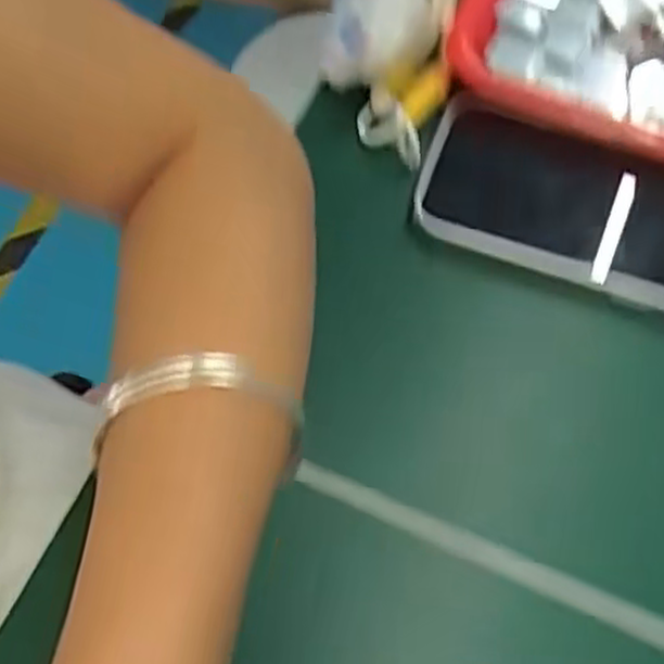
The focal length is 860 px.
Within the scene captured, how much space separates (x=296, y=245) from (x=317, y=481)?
0.089m

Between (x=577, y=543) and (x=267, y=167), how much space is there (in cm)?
21.9

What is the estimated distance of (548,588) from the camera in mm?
309

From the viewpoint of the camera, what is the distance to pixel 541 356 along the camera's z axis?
369 millimetres

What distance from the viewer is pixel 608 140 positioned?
37.1cm

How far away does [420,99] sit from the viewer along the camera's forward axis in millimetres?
379

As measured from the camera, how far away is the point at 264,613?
1.044ft

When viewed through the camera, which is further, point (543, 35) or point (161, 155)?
point (543, 35)

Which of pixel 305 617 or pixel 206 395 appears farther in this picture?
pixel 305 617

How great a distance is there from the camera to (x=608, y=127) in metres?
0.368

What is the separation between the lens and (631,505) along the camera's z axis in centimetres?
37.7

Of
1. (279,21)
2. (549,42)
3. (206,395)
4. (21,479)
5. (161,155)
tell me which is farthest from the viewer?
(279,21)

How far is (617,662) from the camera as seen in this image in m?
0.302

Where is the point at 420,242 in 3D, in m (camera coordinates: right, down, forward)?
(0.038, -0.039, 0.368)

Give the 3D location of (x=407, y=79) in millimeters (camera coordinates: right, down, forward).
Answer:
(33, -111, 376)

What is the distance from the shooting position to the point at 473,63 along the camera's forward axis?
1.193 feet

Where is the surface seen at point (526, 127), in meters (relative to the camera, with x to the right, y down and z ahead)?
(0.085, -0.089, 0.373)

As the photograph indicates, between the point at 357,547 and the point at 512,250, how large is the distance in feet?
0.442

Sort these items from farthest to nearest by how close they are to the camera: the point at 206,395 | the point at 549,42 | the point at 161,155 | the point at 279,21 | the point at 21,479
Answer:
1. the point at 279,21
2. the point at 21,479
3. the point at 549,42
4. the point at 161,155
5. the point at 206,395

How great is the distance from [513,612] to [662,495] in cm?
10.3

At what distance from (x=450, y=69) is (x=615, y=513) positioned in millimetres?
207

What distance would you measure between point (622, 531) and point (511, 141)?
0.584ft

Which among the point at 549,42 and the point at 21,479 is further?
the point at 21,479
